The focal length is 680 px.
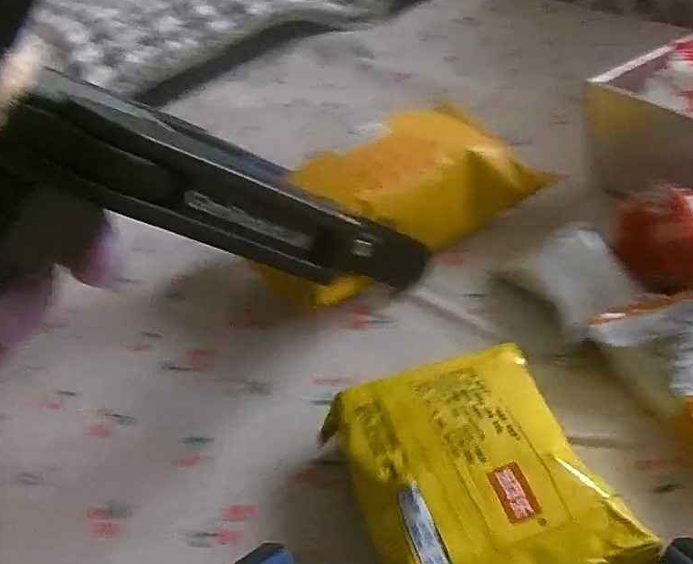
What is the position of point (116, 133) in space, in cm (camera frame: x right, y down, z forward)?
(-5.6, -3.7, 15.6)

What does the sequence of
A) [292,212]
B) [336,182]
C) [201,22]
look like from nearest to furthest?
[292,212]
[336,182]
[201,22]

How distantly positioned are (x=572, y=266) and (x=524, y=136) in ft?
0.423

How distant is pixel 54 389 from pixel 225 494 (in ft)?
0.335

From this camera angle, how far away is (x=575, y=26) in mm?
446

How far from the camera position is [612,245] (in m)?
0.219

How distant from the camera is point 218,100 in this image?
44.5 cm

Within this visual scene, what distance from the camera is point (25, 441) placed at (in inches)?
9.15

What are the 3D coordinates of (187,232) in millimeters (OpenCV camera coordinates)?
(-40, -13, 170)

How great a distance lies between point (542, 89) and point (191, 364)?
25.1cm

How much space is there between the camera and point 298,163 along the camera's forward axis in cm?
35.4

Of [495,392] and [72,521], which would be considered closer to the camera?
[495,392]

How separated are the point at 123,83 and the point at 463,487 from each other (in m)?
0.394

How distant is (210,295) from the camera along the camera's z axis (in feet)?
0.905

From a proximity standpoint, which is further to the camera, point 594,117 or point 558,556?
point 594,117

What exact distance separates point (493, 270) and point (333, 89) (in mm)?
222

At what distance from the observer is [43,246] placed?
0.577 feet

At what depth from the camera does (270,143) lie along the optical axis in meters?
0.381

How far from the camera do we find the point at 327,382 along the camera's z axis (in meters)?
0.222

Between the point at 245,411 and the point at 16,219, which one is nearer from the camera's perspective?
the point at 16,219

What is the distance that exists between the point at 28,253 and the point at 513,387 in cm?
13.3

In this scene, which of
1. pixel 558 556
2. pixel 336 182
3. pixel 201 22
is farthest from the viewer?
pixel 201 22

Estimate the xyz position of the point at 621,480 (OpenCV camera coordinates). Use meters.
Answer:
(0.072, 0.051, 0.163)
